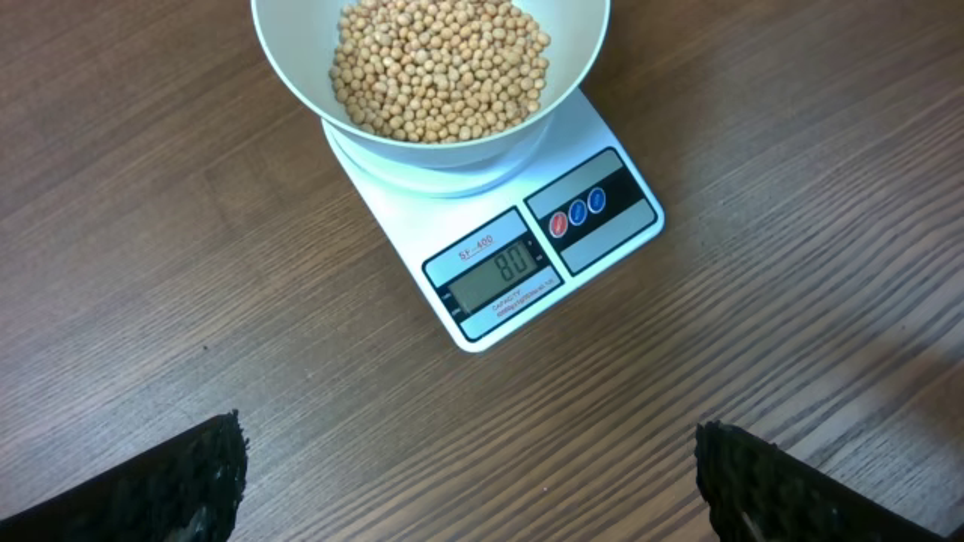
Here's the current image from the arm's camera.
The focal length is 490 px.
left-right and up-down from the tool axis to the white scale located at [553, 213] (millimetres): right 43, down 26
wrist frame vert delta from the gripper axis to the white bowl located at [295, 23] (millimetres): up 77
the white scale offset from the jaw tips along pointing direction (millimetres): 210
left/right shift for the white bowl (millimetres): left 93
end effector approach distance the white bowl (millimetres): 202
